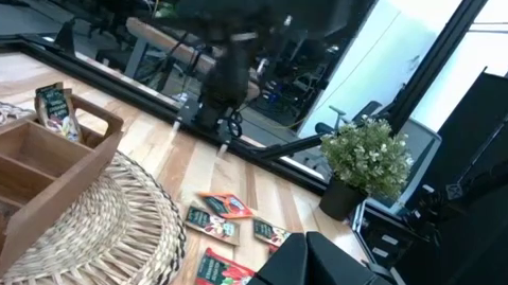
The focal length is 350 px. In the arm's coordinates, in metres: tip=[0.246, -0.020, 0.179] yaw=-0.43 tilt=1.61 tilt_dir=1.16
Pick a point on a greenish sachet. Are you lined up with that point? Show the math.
Greenish sachet: pixel (56, 106)
Going straight down, the gripper lands: below the picture
Error right in the picture ≈ -0.229 m
Error up in the picture ≈ 0.281 m
Picture right, in the arm's axes = (cos(yaw), sin(yaw)) = (cos(-0.43), sin(-0.43)) = (0.909, -0.417)
Picture up, in the arm's axes = (-sin(yaw), cos(yaw)) = (0.417, 0.909)
Move = error right × picture right + error up × picture up = -0.229 × (0.909, -0.417) + 0.281 × (0.417, 0.909) = (-0.091, 0.351) m
Goal = tip + move = (0.246, -0.020) + (-0.091, 0.351) = (0.155, 0.331) m
Length of the move = √((-0.091)² + 0.351²) = 0.363 m
Lined up (within 0.02 m)? 0.363 ≥ 0.02, so no
